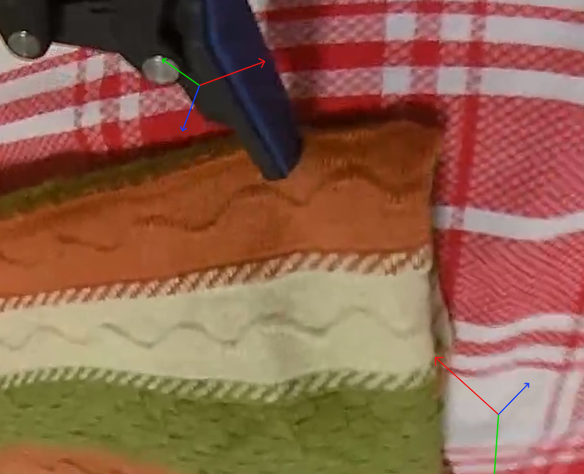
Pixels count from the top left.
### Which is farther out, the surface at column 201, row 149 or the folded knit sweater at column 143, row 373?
the folded knit sweater at column 143, row 373

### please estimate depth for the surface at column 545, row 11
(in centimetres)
11.0 cm

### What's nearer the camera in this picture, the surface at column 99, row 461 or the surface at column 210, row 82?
the surface at column 210, row 82

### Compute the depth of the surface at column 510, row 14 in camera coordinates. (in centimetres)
11.3 cm

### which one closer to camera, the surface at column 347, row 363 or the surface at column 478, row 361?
the surface at column 347, row 363

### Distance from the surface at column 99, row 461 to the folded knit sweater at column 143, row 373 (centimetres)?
7.7 cm

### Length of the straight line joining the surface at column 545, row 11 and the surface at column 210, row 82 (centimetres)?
8.3 cm

